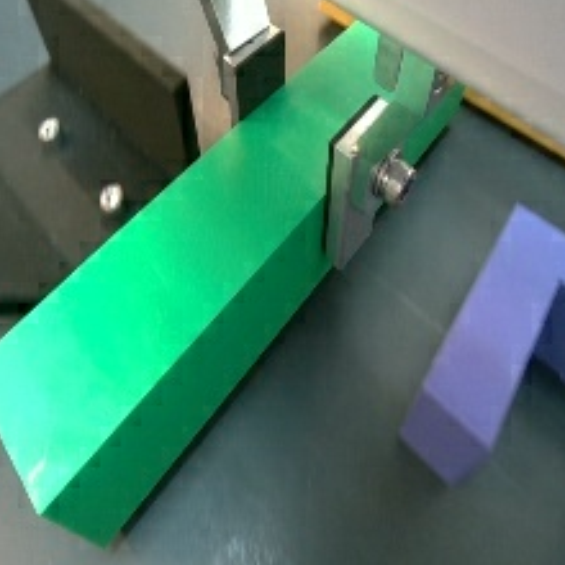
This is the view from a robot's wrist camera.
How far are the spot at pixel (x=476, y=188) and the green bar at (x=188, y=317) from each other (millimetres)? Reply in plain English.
Best guess: 138 mm.
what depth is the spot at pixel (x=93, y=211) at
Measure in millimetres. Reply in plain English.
Somewhere near 168 mm.
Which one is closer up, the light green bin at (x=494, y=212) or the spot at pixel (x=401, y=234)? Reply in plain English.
The camera can't see the light green bin from here.
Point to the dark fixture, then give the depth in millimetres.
(x=73, y=137), 188 mm
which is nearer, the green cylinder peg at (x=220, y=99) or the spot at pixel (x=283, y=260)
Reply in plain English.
There isn't a green cylinder peg in this view.
